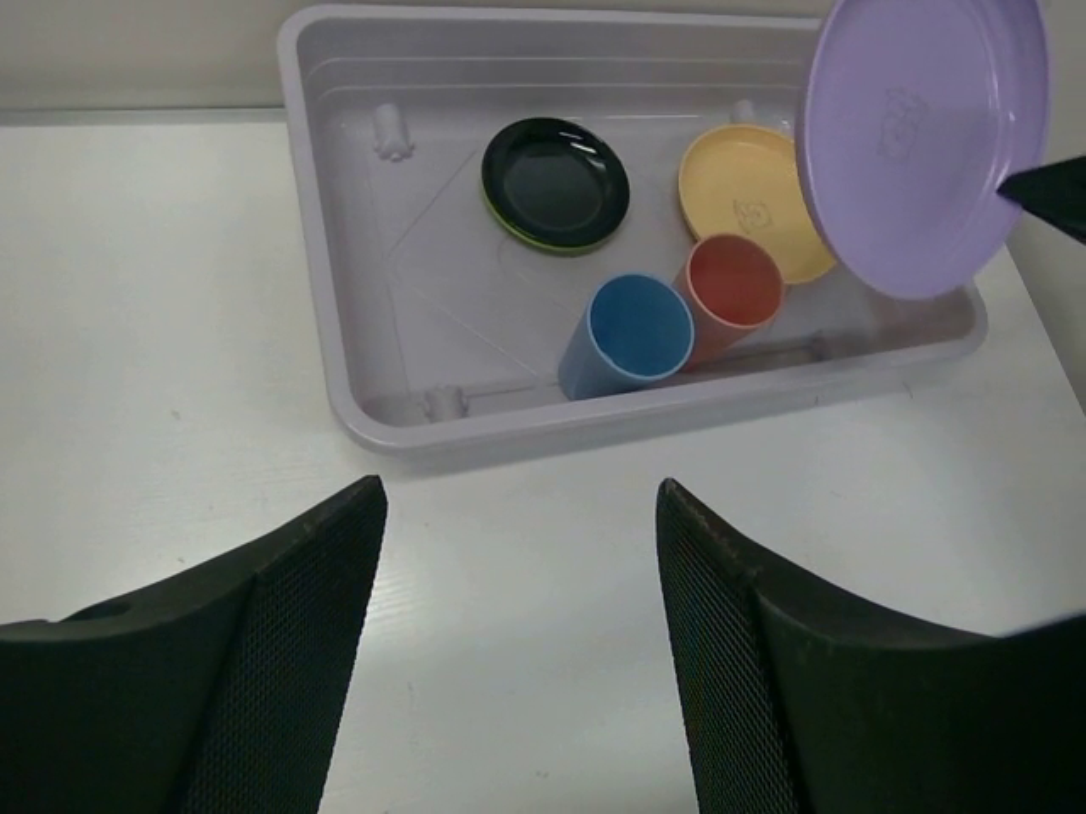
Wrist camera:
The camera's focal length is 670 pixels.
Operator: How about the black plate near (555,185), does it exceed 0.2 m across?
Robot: no
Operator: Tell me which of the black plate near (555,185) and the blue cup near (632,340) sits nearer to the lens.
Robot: the blue cup
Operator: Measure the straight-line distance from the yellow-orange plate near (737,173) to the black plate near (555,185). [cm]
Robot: approx. 21.9 cm
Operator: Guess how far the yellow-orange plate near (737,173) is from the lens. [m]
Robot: approx. 0.740 m
